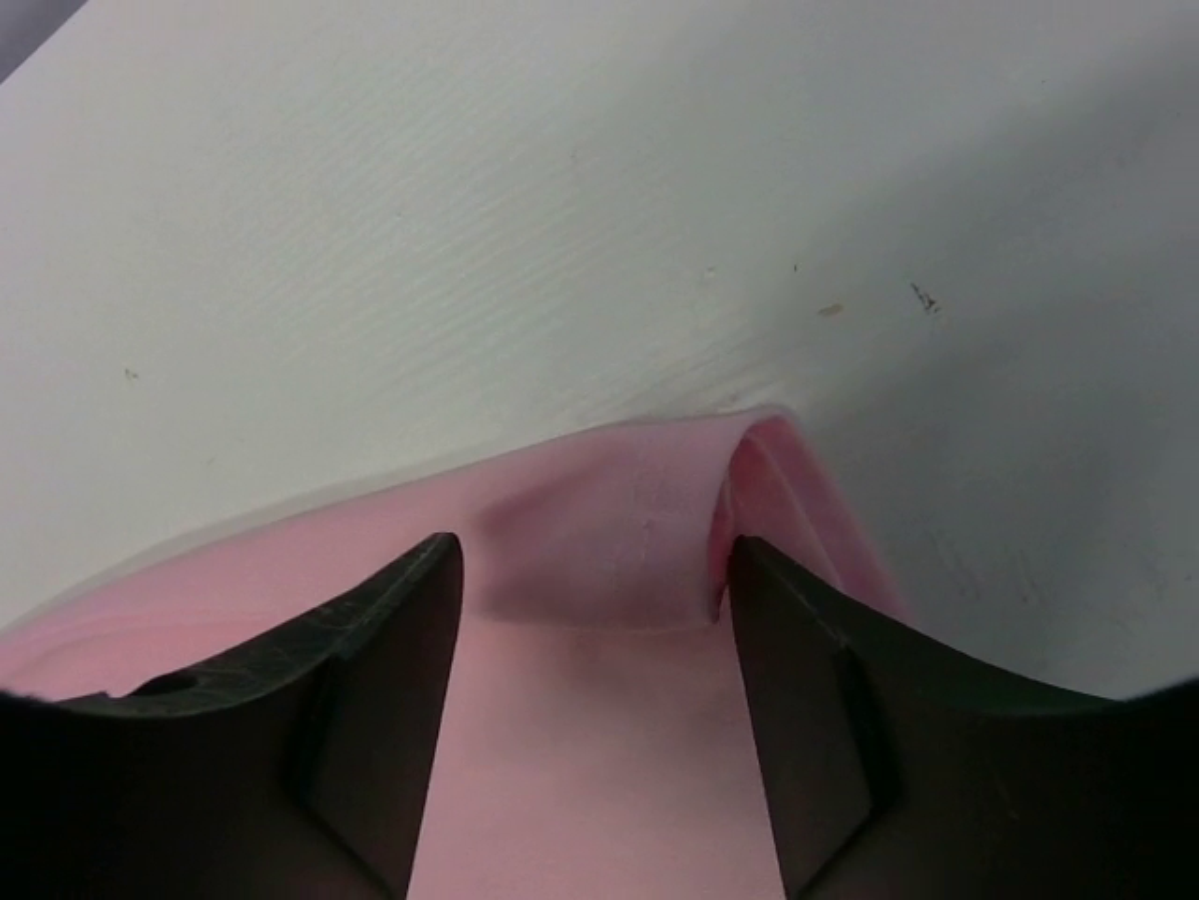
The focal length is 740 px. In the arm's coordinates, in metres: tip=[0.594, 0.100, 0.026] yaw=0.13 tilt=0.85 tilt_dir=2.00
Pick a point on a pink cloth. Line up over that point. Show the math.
Pink cloth: pixel (596, 767)
Spot straight below the gripper: (587, 536)
Gap right in the picture ≈ 0.000 m
Gap up in the picture ≈ -0.053 m
Picture right, in the arm's axes = (cos(yaw), sin(yaw)) = (cos(0.13), sin(0.13)) = (0.992, 0.130)
Picture up, in the arm's axes = (-sin(yaw), cos(yaw)) = (-0.130, 0.992)
Move = gap right · picture right + gap up · picture up = 0.000 · (0.992, 0.130) + (-0.053) · (-0.130, 0.992) = (0.007, -0.053) m
New position = tip + move = (0.594, 0.100) + (0.007, -0.053) = (0.601, 0.047) m
Distance to move = √(0.007² + (-0.053)²) = 0.053 m
Lined up before moving (within 0.02 m)? 0.053 ≥ 0.02, so no
